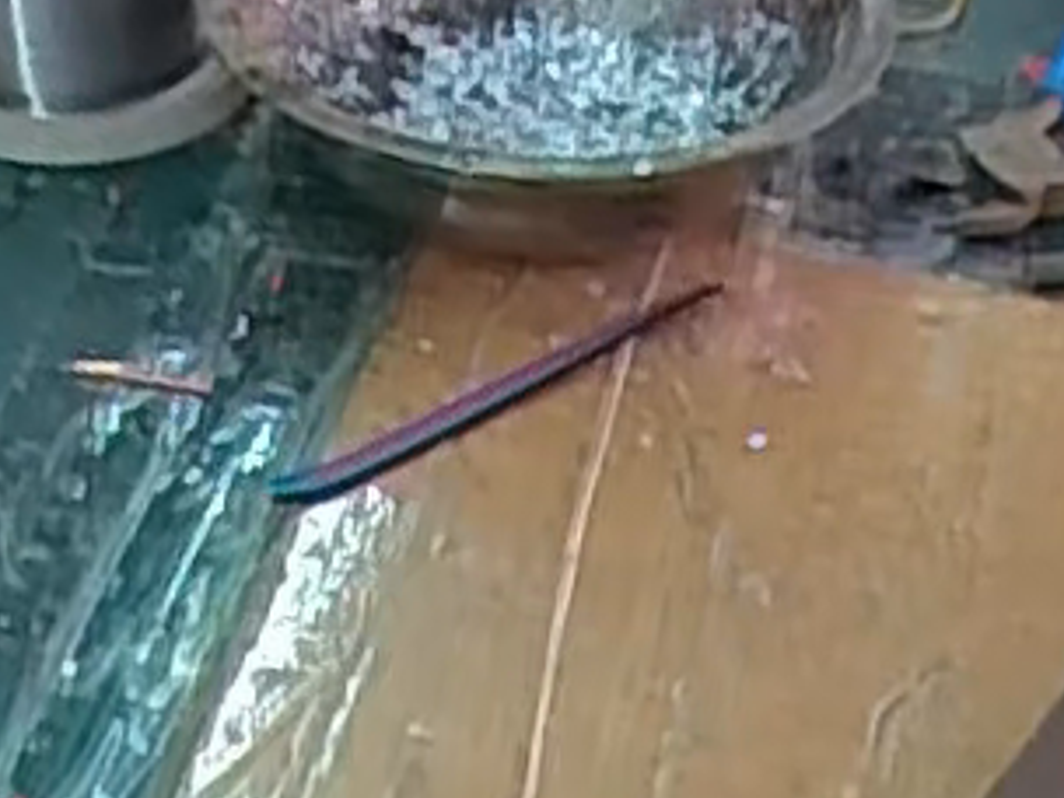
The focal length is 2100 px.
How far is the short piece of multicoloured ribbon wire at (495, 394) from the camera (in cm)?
36.5
